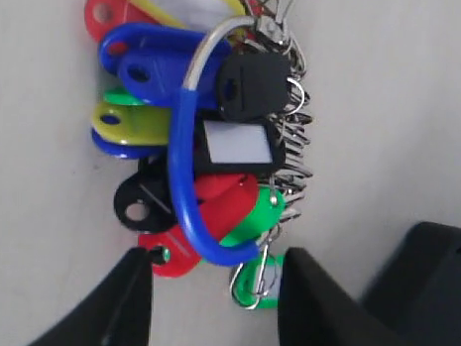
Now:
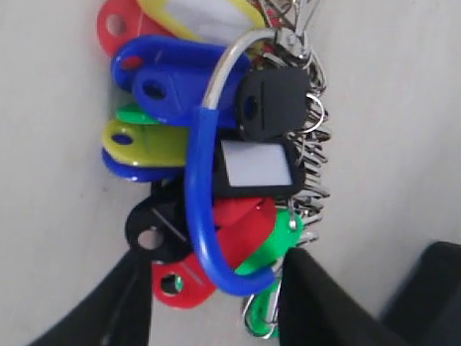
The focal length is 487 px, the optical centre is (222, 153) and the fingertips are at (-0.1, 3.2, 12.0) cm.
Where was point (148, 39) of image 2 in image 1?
[133, 26]
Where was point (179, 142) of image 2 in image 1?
[163, 122]
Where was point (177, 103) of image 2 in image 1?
[161, 86]
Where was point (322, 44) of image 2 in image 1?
[304, 32]
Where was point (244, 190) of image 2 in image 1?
[226, 167]
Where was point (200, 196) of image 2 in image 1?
[182, 172]
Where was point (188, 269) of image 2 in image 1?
[174, 239]
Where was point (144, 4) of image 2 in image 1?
out of view
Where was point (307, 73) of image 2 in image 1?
[288, 59]
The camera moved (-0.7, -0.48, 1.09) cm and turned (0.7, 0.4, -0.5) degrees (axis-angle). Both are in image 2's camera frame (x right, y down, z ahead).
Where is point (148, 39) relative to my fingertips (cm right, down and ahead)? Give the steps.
Match in image 1: (133, 26)
Lens distortion: small
Corrected for the turn = (133, 26) rotated by (-0.7, -0.4, 0.5) degrees = (131, 31)
Parallax in x = 131 - 148 = -17 px
Pixels from centre = 131 - 222 = -91 px
Depth = (focal length × move right - pixels from centre × move ahead) / parallax = (487 × (-0.7) - (-91) × 1.09) / (-17) = (-340.9 - (-99.19)) / (-17) = -241.71 / (-17) = 14.2 cm
Right of the camera = (x - centre x) × depth / focal length = (148 - 222) × 14.2 / 487 = -2.2 cm
Down from the camera = (y - centre y) × depth / focal length = (39 - 153) × 14.2 / 487 = -3.3 cm
Offset = (right, down, depth) - fingertips = (-2.2, -3.3, 14.2) - (-0.1, 3.2, 12.0) = (-2.1, -6.5, 2.2) cm
Between the fingers? no
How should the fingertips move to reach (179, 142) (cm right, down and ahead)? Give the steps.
Match in image 1: (163, 122)
Lens distortion: small
Corrected for the turn = (163, 122) rotated by (-0.7, -0.4, 0.5) degrees = (160, 127)
Parallax in x = 160 - 179 = -19 px
Pixels from centre = 160 - 222 = -62 px
Depth = (focal length × move right - pixels from centre × move ahead) / parallax = (487 × (-0.7) - (-62) × 1.09) / (-19) = (-340.9 - (-67.58)) / (-19) = -273.32 / (-19) = 14.4 cm
Right of the camera = (x - centre x) × depth / focal length = (179 - 222) × 14.4 / 487 = -1.3 cm
Down from the camera = (y - centre y) × depth / focal length = (142 - 153) × 14.4 / 487 = -0.3 cm
Offset = (right, down, depth) - fingertips = (-1.3, -0.3, 14.4) - (-0.1, 3.2, 12.0) = (-1.2, -3.5, 2.4) cm
Between the fingers? no
